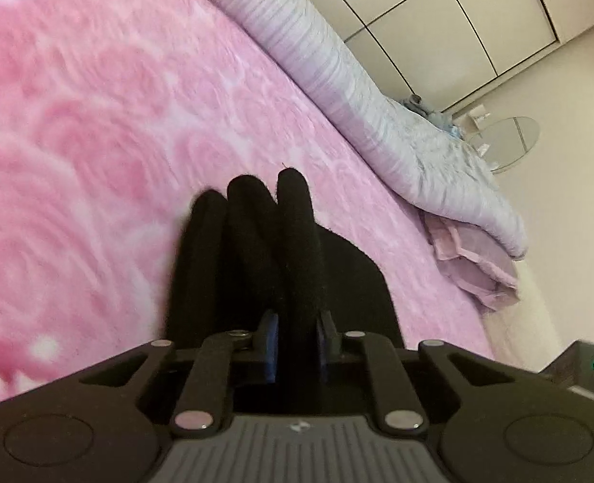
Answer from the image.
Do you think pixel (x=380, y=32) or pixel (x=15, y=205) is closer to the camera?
Pixel (x=15, y=205).
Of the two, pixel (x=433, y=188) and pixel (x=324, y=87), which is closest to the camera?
Pixel (x=324, y=87).
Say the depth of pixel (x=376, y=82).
About 211.4 cm.
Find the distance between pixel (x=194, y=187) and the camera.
About 28.0 cm.
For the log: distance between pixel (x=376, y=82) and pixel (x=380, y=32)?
About 34.0 cm.
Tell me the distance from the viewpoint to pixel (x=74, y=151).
About 18.8 cm.
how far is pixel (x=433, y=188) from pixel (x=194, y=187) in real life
About 81.3 cm.
